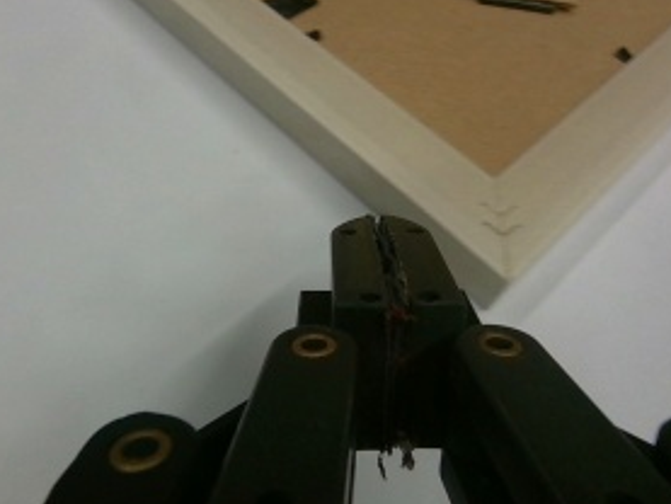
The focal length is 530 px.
Operator: What's the camera's distance to the spot at pixel (267, 139)?
A. 10.5 cm
B. 48.5 cm
C. 17.5 cm
D. 29.1 cm
Robot: C
Operator: Under 30 cm from the camera, the spot at pixel (289, 219)?
A. Yes
B. No
Robot: A
Operator: Estimate the distance that separates the spot at pixel (350, 398) and the spot at pixel (289, 219).
A. 10.2 cm
B. 16.1 cm
Robot: A
Operator: Tell me how far into the scene the spot at pixel (325, 265) sits, measured from the camera.
A. 15.3 cm
B. 8.4 cm
C. 4.6 cm
D. 2.5 cm
Robot: A
Operator: What distance is the spot at pixel (350, 398) from the camera at?
A. 6.3 cm
B. 4.1 cm
C. 1.7 cm
D. 2.7 cm
Robot: A
Operator: Is the spot at pixel (645, 59) farther from the camera than the spot at pixel (534, 393)?
A. Yes
B. No
Robot: A
